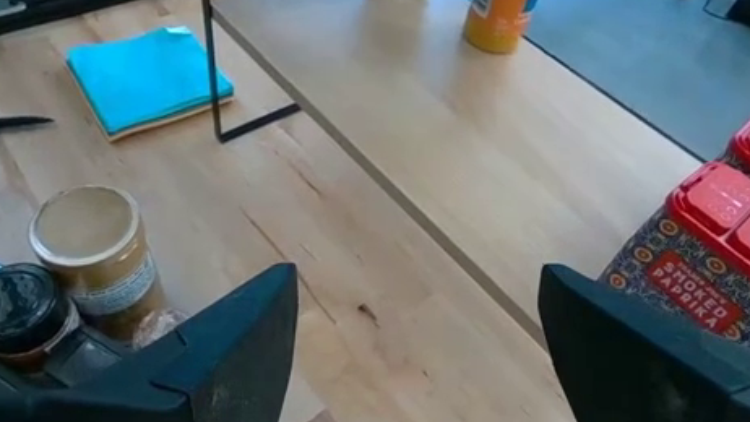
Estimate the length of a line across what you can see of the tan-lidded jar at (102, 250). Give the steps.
Real size ≈ 9.7 cm
Opposite edges: (59, 193), (150, 312)
Apparent size = √((150 − 59)² + (312 − 193)²) = 150 px
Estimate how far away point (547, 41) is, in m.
2.229
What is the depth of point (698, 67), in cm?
228.2
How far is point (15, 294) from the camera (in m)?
0.274
